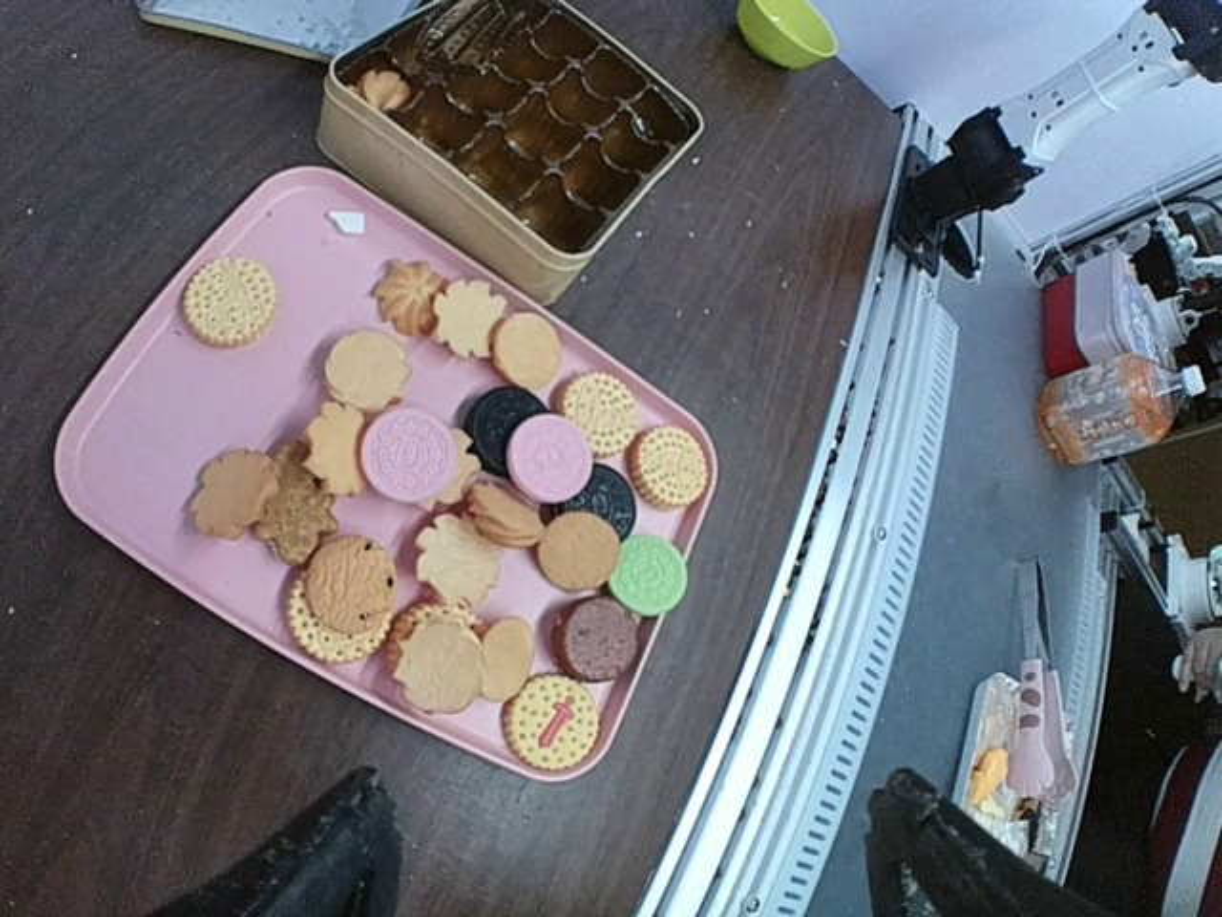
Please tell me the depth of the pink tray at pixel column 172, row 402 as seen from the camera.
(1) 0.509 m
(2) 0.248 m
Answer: (2)
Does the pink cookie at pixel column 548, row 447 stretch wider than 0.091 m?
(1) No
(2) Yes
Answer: (1)
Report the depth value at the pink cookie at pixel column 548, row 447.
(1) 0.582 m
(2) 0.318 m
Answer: (2)
